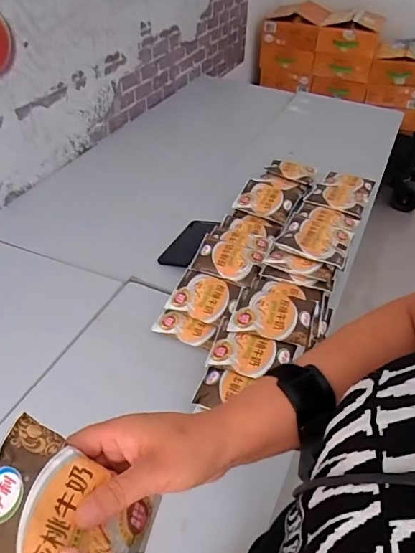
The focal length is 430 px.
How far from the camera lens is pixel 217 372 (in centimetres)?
66.4

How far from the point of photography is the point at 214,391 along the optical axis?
0.633 meters

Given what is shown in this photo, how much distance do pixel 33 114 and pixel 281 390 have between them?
98.4 centimetres

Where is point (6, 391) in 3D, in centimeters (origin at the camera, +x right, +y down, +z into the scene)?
(-50.4, 29.0, 110.8)

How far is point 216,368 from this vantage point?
666 millimetres

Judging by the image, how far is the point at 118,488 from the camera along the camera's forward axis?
0.951ft

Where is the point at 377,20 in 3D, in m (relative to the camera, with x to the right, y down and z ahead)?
(0.753, -1.134, 1.925)

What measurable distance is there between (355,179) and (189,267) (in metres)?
0.562

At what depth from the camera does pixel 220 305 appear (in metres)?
0.761

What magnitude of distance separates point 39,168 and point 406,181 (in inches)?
73.95

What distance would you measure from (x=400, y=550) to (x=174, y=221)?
4.632ft

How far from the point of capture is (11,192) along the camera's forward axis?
1068 mm

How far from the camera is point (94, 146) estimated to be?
1328 mm

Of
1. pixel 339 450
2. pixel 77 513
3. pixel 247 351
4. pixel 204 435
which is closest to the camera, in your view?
pixel 339 450

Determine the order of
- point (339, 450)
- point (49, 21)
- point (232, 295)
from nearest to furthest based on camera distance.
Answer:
1. point (339, 450)
2. point (232, 295)
3. point (49, 21)

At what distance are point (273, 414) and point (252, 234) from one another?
2.003 ft

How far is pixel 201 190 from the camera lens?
1.609 meters

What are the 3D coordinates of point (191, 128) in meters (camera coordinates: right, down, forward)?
(-0.055, -0.520, 1.546)

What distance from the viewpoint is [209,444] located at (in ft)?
1.031

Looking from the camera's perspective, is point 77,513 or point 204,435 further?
point 204,435

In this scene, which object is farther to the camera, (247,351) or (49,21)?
(49,21)

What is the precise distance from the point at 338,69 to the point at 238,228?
1492 mm

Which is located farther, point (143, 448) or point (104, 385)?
point (104, 385)
